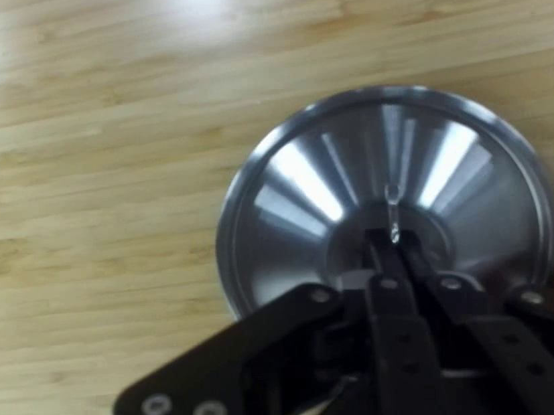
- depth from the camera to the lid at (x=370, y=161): 6.7 inches.
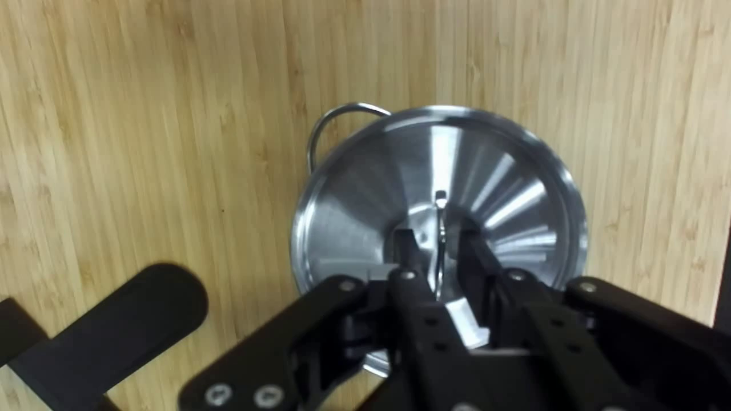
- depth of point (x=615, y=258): 9.2 inches.
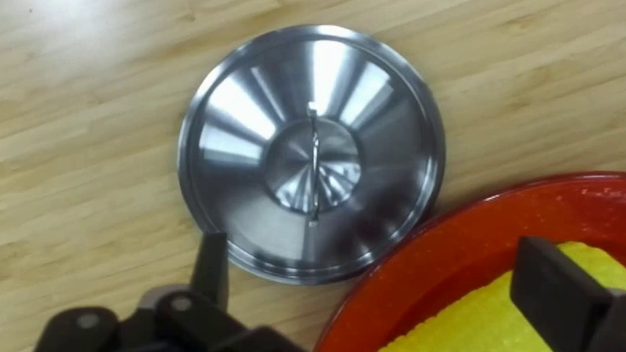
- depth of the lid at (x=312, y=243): 10.3 inches.
